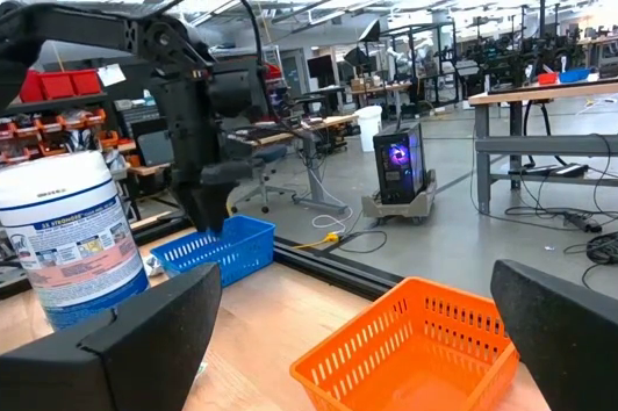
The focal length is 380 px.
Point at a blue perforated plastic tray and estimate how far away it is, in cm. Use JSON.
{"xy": [241, 249], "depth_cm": 51.6}
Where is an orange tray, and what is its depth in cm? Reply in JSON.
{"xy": [418, 360], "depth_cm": 33.1}
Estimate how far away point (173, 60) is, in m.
0.447
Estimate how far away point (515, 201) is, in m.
2.572
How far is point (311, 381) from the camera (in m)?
0.287
